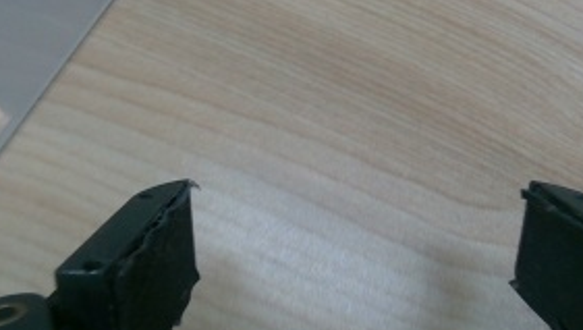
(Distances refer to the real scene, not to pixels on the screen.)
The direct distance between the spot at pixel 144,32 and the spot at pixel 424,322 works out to 12.5cm.
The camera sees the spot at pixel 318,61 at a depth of 14.7cm.
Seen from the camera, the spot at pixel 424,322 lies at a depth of 11.5cm.
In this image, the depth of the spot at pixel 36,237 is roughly 12.7cm.
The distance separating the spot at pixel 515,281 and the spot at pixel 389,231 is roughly 3.5cm.
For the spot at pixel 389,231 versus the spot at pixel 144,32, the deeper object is the spot at pixel 144,32.
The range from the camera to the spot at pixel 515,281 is 11.5cm.
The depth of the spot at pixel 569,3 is 15.4cm.
